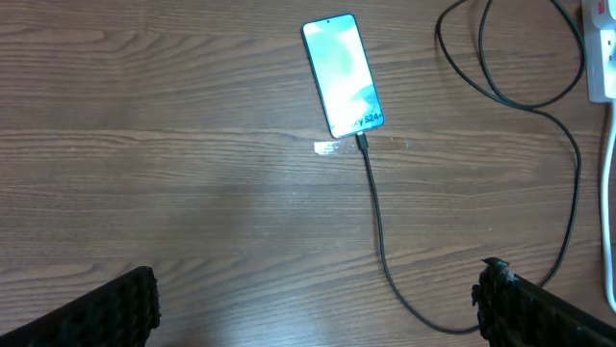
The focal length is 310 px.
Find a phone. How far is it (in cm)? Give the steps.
Position in the image: (332, 39)
Edge pixels: (317, 82), (369, 67)
Size in the image = √((369 − 317)² + (82 − 67)²) = 54 px
Actual size ≈ 7.3 cm
Depth = focal length × actual size / size in the image = 310 × 7.3 / 54 = 41.9 cm
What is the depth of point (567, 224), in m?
0.466
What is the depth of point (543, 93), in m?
0.466
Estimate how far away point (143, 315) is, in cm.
8.1
